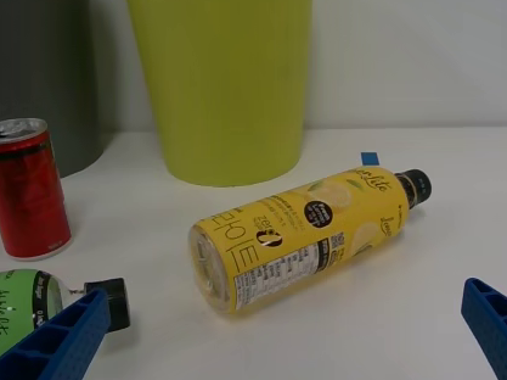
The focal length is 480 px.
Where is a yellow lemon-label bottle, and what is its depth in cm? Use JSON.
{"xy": [306, 238], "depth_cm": 31.8}
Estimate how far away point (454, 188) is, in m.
0.485
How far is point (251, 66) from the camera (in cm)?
44.4
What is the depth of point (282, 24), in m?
0.441
